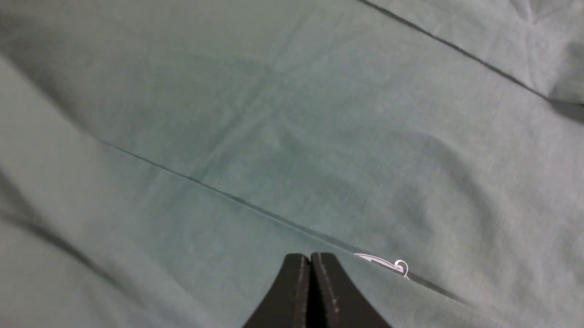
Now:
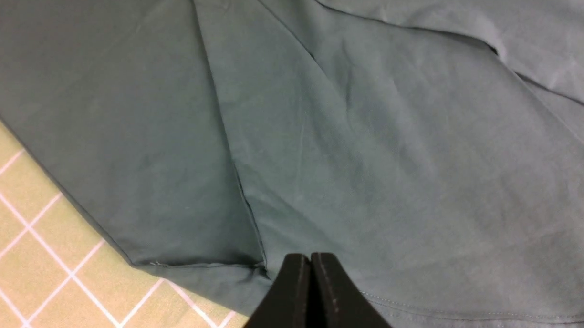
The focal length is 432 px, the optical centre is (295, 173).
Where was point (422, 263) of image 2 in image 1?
hidden
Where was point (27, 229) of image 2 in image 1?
out of view
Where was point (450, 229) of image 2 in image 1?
hidden
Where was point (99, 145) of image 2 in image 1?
out of view
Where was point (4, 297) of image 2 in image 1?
out of view
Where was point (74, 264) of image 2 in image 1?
out of view
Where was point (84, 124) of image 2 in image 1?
out of view
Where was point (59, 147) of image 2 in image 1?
out of view
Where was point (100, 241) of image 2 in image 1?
out of view
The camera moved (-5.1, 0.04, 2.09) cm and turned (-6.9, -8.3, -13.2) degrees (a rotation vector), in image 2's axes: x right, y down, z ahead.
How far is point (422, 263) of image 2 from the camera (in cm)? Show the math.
Match in image 1: hidden, so can't triangulate
Depth ~ 26.3 cm
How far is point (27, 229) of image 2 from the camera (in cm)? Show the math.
Match in image 1: out of view, so can't triangulate
Depth ~ 30.6 cm
